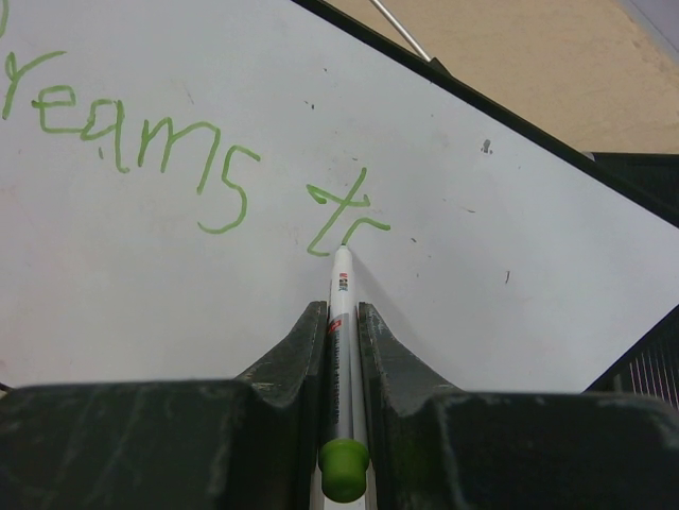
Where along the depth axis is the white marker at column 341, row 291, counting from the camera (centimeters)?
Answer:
From where the picture was taken, the white marker at column 341, row 291 is about 14.7 centimeters away.
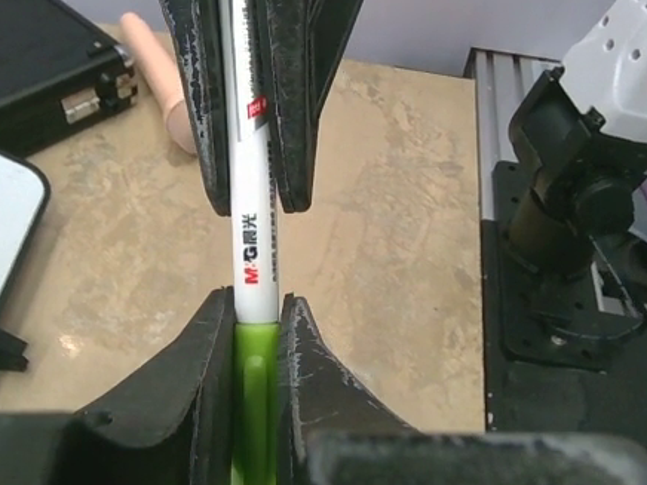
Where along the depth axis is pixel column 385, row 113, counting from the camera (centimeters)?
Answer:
From where the picture was taken, pixel column 385, row 113 is about 58.0 centimeters away.
